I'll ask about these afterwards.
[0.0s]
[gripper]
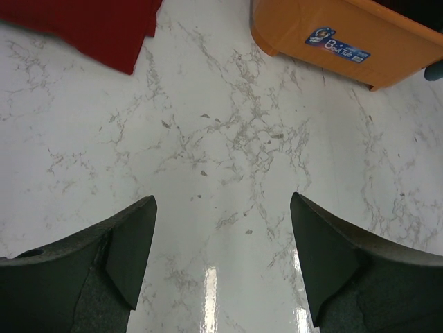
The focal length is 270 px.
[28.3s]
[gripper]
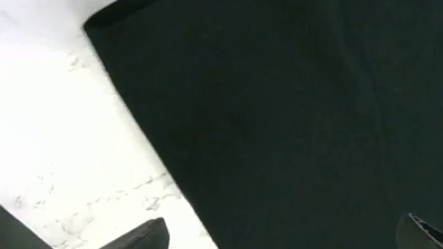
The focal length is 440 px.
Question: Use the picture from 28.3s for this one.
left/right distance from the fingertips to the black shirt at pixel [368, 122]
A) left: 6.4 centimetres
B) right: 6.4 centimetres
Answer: B

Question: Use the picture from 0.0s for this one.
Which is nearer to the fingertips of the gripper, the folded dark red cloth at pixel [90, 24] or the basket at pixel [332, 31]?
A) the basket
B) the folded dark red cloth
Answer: B

